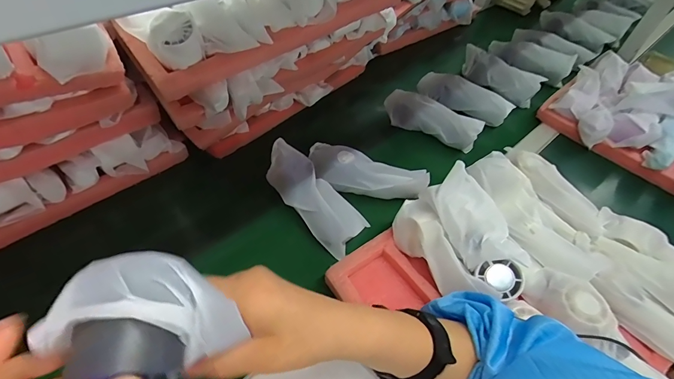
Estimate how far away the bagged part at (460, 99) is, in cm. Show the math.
Endpoints: (422, 77), (506, 117)
Actual size ≈ 19.4 cm
Apparent size = √((506 - 422)² + (117 - 77)²) = 93 px
Focal length ≈ 360 px
Distance from the camera = focal length · actual size / apparent size = 360 · 19.4 / 93 = 75.1 cm
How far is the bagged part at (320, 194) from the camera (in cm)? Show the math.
Endpoints: (273, 145), (357, 235)
Actual size ≈ 18.8 cm
Apparent size = √((357 - 273)² + (235 - 145)²) = 123 px
Distance from the camera = focal length · actual size / apparent size = 360 · 18.8 / 123 = 55.0 cm
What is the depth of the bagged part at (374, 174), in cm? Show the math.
Endpoints: (309, 152), (427, 188)
Actual size ≈ 19.8 cm
Apparent size = √((427 - 309)² + (188 - 152)²) = 123 px
Distance from the camera = focal length · actual size / apparent size = 360 · 19.8 / 123 = 58.0 cm
